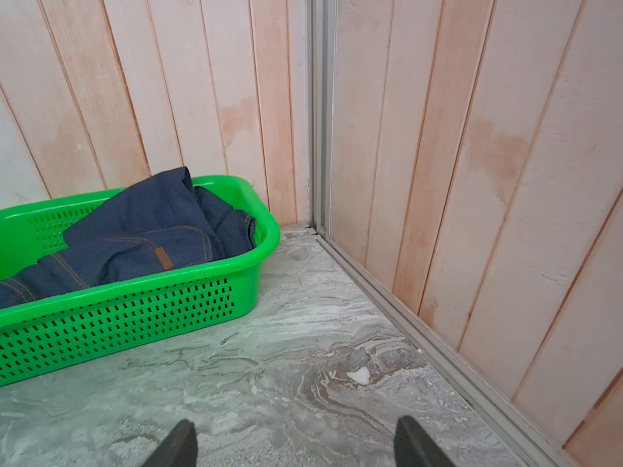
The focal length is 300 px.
Is the denim garment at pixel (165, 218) still farther away than 20 cm along the line the tool tip is pointing? (Y/N)
Y
